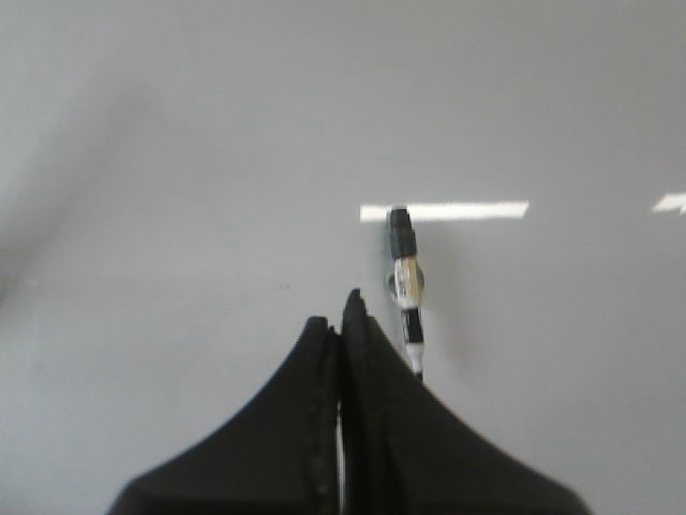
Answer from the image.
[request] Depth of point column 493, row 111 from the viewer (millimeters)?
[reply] 437 mm
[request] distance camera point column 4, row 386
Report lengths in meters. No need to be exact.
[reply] 0.41 m
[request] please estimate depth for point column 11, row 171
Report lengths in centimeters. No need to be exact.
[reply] 42 cm
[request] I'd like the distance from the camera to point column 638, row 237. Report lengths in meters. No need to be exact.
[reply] 0.43 m
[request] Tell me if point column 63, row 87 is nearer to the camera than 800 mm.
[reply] yes
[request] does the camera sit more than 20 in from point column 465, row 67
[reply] no
